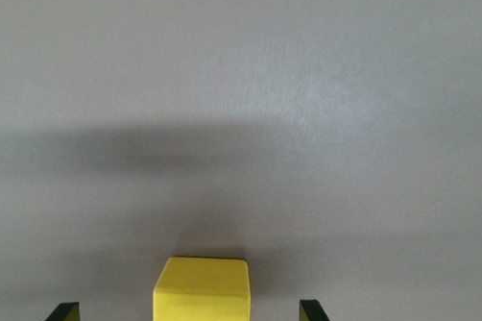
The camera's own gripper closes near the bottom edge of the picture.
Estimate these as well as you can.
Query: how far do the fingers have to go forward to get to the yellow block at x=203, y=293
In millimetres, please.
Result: Approximately 24 millimetres.
